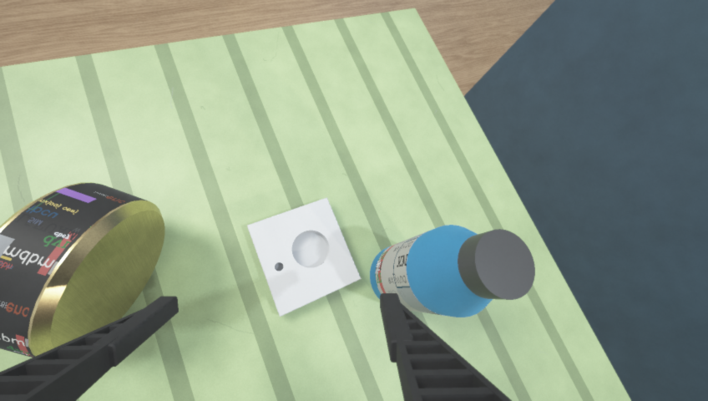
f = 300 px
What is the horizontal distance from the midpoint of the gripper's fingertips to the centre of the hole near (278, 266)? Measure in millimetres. 21
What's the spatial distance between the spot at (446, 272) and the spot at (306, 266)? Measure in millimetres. 114
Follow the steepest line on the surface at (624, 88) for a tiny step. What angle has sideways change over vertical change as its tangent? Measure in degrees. 0
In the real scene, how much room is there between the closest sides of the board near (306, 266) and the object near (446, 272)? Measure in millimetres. 10
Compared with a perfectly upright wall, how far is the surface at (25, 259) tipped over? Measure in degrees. 87
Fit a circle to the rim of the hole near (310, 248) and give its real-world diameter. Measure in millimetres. 28
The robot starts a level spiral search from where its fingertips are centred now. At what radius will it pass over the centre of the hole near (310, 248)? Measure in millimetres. 40
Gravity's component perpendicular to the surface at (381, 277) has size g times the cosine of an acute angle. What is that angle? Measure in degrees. 90
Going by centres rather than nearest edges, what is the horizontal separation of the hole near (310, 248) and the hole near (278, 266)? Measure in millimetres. 26
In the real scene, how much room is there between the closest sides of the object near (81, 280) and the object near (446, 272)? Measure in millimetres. 144
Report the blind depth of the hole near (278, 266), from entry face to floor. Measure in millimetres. 8
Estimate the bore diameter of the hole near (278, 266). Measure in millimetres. 6
